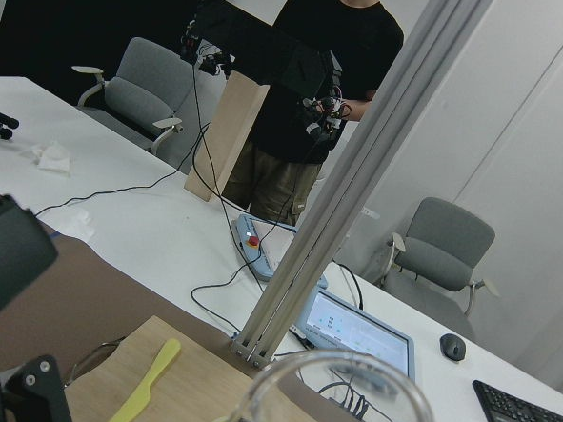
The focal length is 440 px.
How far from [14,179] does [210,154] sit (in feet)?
1.664

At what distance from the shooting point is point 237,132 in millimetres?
1279

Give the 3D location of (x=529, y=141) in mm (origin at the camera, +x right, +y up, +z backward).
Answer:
(1273, 358, -2236)

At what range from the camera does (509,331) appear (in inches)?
100.68

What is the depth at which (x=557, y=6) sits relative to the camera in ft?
6.666

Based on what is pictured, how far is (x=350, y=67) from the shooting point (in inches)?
60.64

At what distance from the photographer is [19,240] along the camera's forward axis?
18.3 cm

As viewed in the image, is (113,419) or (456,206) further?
(456,206)

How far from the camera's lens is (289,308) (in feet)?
2.158

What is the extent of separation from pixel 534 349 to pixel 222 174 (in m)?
2.242

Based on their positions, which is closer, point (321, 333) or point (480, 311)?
point (321, 333)

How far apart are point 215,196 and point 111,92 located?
1332mm

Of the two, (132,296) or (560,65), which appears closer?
(132,296)

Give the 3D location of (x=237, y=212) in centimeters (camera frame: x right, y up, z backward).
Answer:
(-13.8, -0.6, -139.0)

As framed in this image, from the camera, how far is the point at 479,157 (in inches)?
91.54

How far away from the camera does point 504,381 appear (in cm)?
122.9

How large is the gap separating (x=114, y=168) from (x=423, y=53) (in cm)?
101.1

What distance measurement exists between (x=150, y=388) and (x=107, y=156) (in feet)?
3.001

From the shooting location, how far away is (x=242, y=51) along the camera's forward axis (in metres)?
1.205

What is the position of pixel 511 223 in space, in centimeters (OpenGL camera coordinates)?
(125.4, -6.8, -238.3)

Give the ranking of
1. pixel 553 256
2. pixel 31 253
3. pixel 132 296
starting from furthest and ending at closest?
pixel 553 256 → pixel 132 296 → pixel 31 253

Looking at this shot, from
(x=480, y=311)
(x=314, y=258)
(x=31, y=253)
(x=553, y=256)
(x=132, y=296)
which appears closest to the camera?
(x=31, y=253)

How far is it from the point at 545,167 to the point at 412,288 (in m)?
0.932
